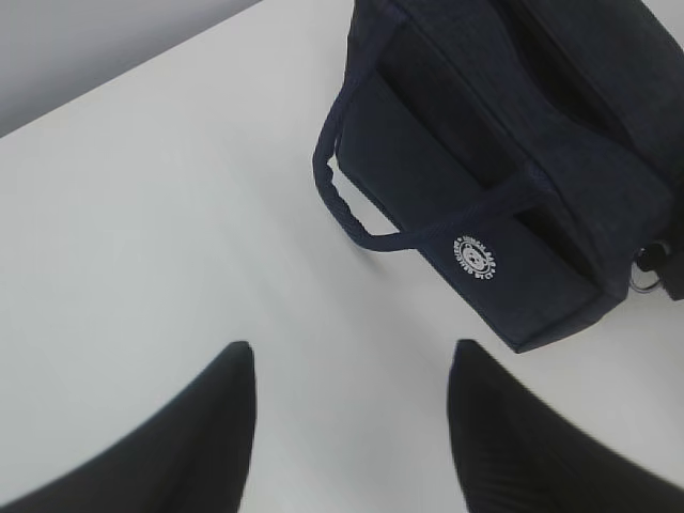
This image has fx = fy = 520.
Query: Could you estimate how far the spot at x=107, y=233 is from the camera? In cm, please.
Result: 43.4 centimetres.
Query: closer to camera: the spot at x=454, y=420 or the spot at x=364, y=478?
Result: The spot at x=454, y=420.
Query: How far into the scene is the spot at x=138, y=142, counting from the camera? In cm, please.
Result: 46.5 centimetres.
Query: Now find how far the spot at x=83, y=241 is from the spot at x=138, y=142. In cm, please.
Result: 9.8 centimetres.
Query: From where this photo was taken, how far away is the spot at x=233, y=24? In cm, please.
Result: 51.3 centimetres.
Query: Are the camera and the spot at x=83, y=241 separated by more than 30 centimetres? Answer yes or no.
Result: Yes.
